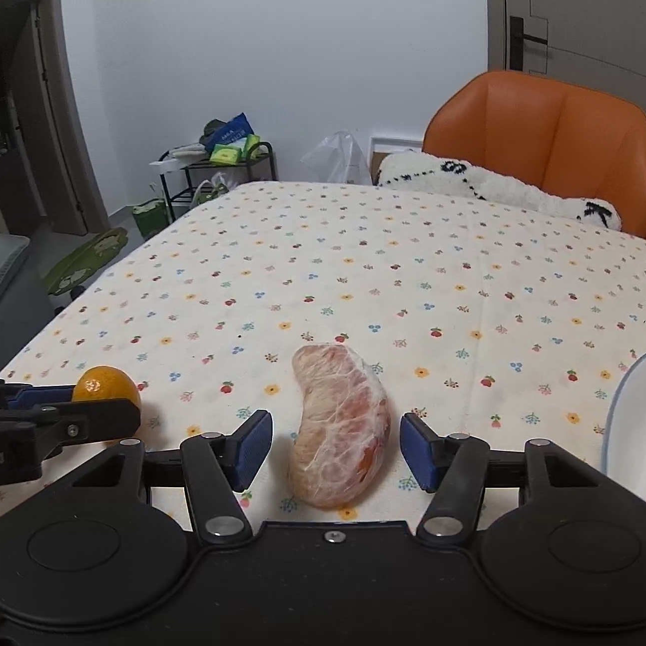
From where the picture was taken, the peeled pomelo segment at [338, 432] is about 0.132 m away.
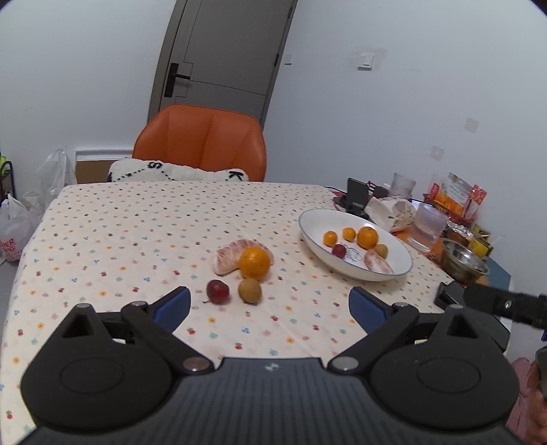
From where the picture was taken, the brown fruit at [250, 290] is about 0.261 m away.
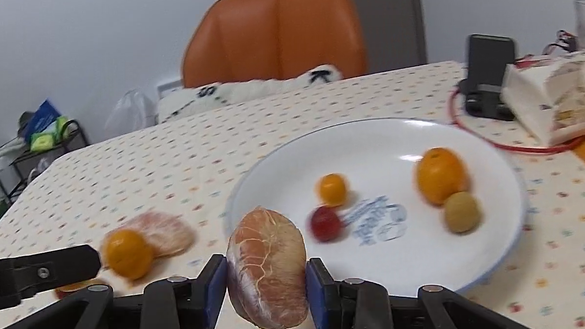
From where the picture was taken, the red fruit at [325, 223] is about 0.242 m away.
